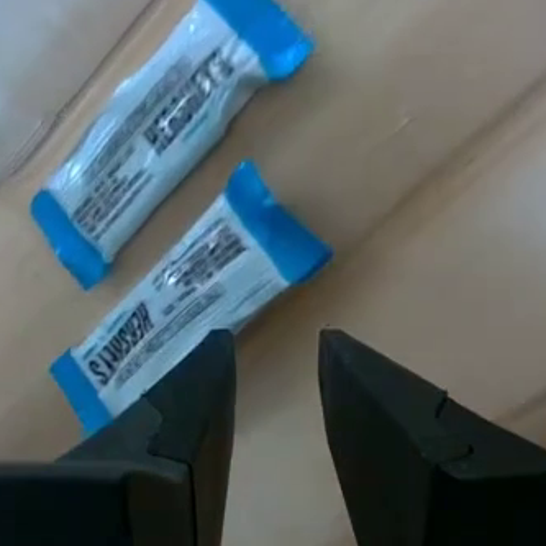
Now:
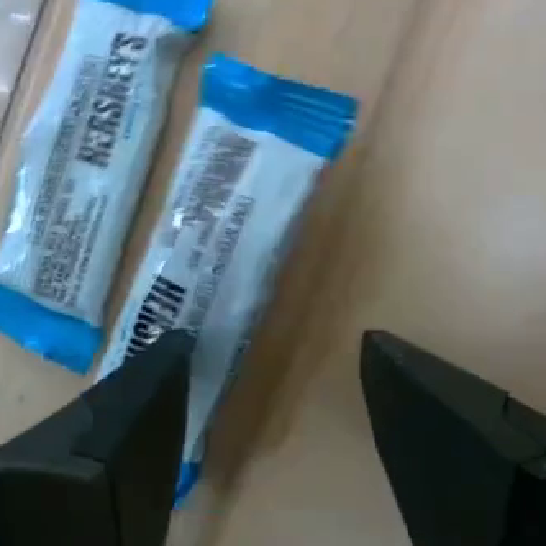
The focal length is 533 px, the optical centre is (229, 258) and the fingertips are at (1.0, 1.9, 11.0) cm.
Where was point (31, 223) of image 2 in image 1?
[90, 166]
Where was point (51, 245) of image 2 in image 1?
[97, 189]
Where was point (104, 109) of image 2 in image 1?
[177, 108]
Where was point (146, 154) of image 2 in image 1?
[191, 162]
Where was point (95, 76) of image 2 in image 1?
[183, 76]
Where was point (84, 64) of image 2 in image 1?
[178, 62]
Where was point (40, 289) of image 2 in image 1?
[77, 216]
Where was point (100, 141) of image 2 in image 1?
[164, 133]
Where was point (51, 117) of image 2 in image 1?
[137, 92]
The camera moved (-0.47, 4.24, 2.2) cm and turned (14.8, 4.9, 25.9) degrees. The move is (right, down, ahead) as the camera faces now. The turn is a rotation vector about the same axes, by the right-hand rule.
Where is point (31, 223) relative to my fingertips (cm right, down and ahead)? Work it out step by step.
Match in image 1: (90, 166)
Lens distortion: small
With the camera's turn undone = (90, 166) rotated by (-14.8, -4.9, -25.9) degrees = (45, 382)
Shift in y = 382 - 223 = 159 px
Pixels from centre = 382 - 258 = 124 px
Depth = (focal length * move down - pixels from centre * move ahead) / shift = (533 * 4.24 - 124 * 2.2) / 159 = (2259.92 - 272.8) / 159 = 1987.12 / 159 = 12.5 cm
Right of the camera = (x - centre x) * depth / focal length = (31 - 229) * 12.5 / 533 = -4.6 cm
Down from the camera = (y - centre y) * depth / focal length = (223 - 258) * 12.5 / 533 = -0.8 cm
From the fingertips = (right, down, depth) - fingertips = (-4.6, -0.8, 12.5) - (1.0, 1.9, 11.0) = (-5.6, -2.7, 1.5) cm
Between the fingers? no
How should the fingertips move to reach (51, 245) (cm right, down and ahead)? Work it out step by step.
Match in image 1: (97, 189)
Lens distortion: small
With the camera's turn undone = (97, 189) rotated by (-14.8, -4.9, -25.9) degrees = (60, 401)
Shift in y = 401 - 245 = 156 px
Pixels from centre = 401 - 258 = 143 px
Depth = (focal length * move down - pixels from centre * move ahead) / shift = (533 * 4.24 - 143 * 2.2) / 156 = (2259.92 - 314.6) / 156 = 1945.32 / 156 = 12.5 cm
Right of the camera = (x - centre x) * depth / focal length = (51 - 229) * 12.5 / 533 = -4.2 cm
Down from the camera = (y - centre y) * depth / focal length = (245 - 258) * 12.5 / 533 = -0.3 cm
From the fingertips = (right, down, depth) - fingertips = (-4.2, -0.3, 12.5) - (1.0, 1.9, 11.0) = (-5.2, -2.2, 1.5) cm
Between the fingers? no
